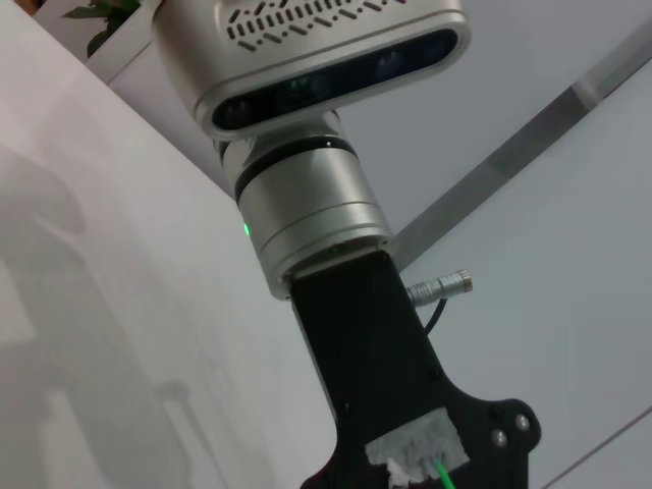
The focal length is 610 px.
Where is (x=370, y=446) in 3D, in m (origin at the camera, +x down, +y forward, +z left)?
(0.063, 0.195, -0.012)

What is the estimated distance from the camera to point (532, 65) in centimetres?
74.2

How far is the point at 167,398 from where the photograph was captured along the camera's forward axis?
292mm

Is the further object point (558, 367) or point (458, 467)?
point (558, 367)

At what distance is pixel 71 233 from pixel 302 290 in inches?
6.77

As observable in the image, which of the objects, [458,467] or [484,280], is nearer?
[458,467]

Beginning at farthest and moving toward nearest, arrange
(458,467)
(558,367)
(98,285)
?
1. (558,367)
2. (98,285)
3. (458,467)

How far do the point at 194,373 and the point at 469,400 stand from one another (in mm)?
176

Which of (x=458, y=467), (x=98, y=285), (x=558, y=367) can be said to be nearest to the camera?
(x=458, y=467)

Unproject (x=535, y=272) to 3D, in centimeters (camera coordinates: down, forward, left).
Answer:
(3.0, 69.1, -22.5)

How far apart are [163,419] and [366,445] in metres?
0.120

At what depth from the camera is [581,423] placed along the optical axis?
551 millimetres

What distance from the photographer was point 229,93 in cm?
17.6

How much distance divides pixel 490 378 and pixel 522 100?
343mm

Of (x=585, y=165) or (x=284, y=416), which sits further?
(x=585, y=165)

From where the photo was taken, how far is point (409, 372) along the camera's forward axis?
203 millimetres

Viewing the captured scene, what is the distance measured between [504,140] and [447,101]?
97 mm

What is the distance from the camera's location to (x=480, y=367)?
0.664 metres

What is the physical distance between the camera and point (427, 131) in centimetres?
75.3

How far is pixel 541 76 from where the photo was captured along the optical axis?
0.751 meters

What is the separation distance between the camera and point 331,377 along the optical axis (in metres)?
0.207

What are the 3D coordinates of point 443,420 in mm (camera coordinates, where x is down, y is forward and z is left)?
(55, 195, -35)

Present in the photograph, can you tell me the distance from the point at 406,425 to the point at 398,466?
0.041 ft
